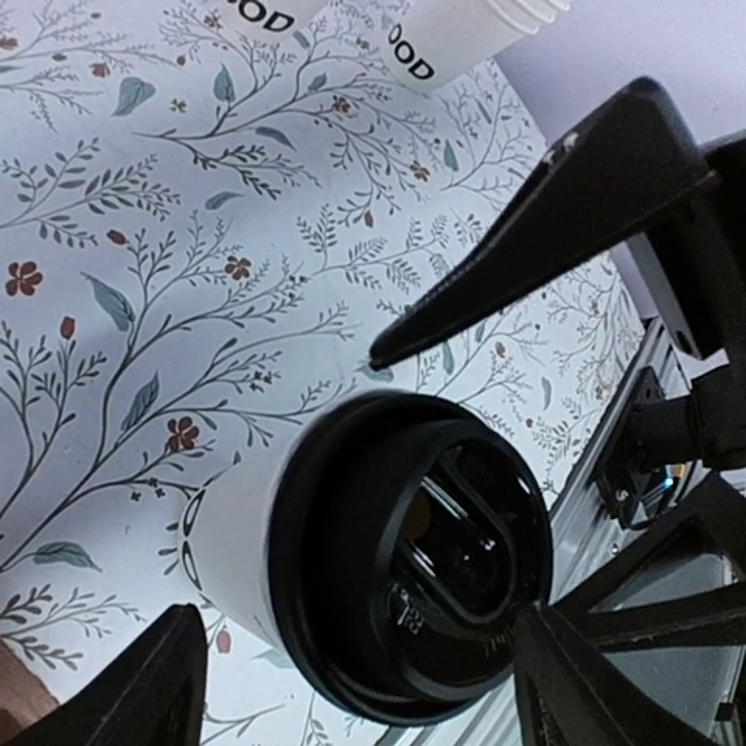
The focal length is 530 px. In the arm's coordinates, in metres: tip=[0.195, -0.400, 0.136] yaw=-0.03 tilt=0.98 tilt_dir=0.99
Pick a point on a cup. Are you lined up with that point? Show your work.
Cup: at (403, 577)
Where the gripper would land if it went straight down: (338, 628)
Gap right in the picture: about 0.014 m
Gap up in the picture: about 0.010 m
Picture right, in the arm's axes = (cos(yaw), sin(yaw)) = (cos(-0.03), sin(-0.03)) = (1.000, -0.030)
Picture up, in the arm's axes = (-sin(yaw), cos(yaw)) = (0.030, 1.000)
Move = gap right * picture right + gap up * picture up = 0.014 * (1.000, -0.030) + 0.010 * (0.030, 1.000) = (0.014, 0.010) m
New position = tip + move = (0.195, -0.400) + (0.014, 0.010) = (0.209, -0.390) m
Length of the move = sqrt(0.014^2 + 0.010^2) = 0.017 m
Lined up (within 0.02 m)? 0.017 < 0.02, so yes
